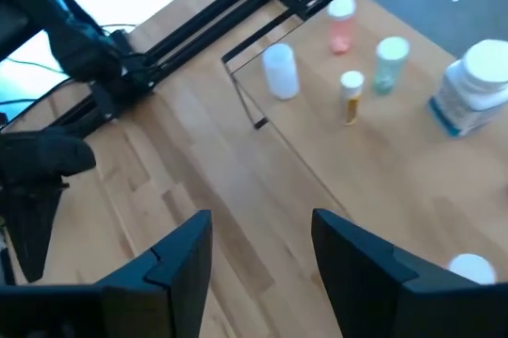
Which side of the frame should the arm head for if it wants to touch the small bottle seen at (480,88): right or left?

Right

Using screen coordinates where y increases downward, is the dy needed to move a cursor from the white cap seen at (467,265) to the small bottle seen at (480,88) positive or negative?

Negative

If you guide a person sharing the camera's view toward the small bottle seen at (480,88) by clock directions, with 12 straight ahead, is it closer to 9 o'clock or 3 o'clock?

3 o'clock

